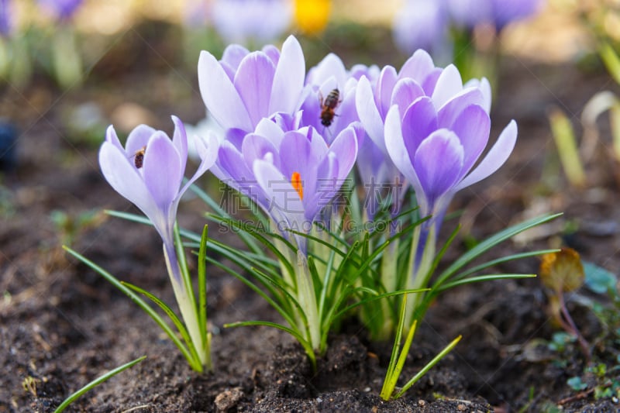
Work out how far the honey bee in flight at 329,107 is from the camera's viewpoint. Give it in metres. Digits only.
0.313
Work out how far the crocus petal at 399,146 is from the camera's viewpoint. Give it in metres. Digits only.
0.291
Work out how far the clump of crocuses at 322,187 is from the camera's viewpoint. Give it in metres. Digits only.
0.291
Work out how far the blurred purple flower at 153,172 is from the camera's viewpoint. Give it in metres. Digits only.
0.294
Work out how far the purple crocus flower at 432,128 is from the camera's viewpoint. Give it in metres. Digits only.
0.298
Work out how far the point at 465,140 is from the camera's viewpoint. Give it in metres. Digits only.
0.298
